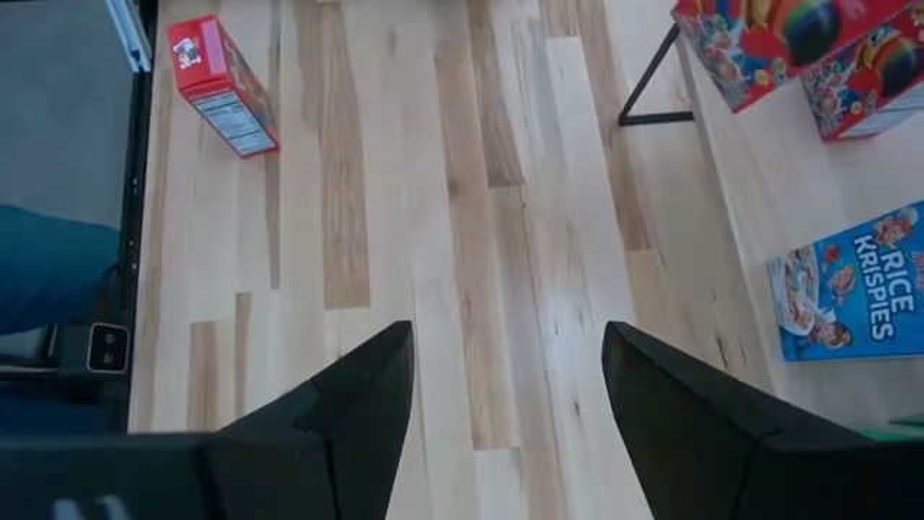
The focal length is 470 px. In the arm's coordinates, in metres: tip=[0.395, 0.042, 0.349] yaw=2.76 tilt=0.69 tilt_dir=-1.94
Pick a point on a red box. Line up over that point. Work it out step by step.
Red box: at (864, 87)
Going straight down, the gripper lands at: (479, 402)
Gap right in the image ≈ 0.262 m
Gap up in the image ≈ 0.203 m
Image right, in the arm's axes = (cos(yaw), sin(yaw)) = (cos(2.76), sin(2.76)) = (-0.928, 0.372)
Image up, in the arm's axes = (-sin(yaw), cos(yaw)) = (-0.372, -0.928)
Move = gap right × image right + gap up × image up = 0.262 × (-0.928, 0.372) + 0.203 × (-0.372, -0.928) = (-0.319, -0.091) m
Goal = tip + move = (0.395, 0.042) + (-0.319, -0.091) = (0.076, -0.049) m
Distance to move = √((-0.319)² + (-0.091)²) = 0.332 m
Already lined up (within 0.02 m)? 0.332 ≥ 0.02, so no
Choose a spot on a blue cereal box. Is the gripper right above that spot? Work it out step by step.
Blue cereal box: at (848, 280)
Going straight down, the gripper lands at: (479, 402)
Gap right in the image ≈ 0.205 m
Gap up in the image ≈ 0.059 m
Image right, in the arm's axes = (cos(yaw), sin(yaw)) = (cos(2.76), sin(2.76)) = (-0.928, 0.372)
Image up, in the arm's axes = (-sin(yaw), cos(yaw)) = (-0.372, -0.928)
Move = gap right × image right + gap up × image up = 0.205 × (-0.928, 0.372) + 0.059 × (-0.372, -0.928) = (-0.212, 0.022) m
Goal = tip + move = (0.395, 0.042) + (-0.212, 0.022) = (0.183, 0.064) m
Distance to move = √((-0.212)² + 0.022²) = 0.213 m
Lined up (within 0.02 m)? 0.213 ≥ 0.02, so no
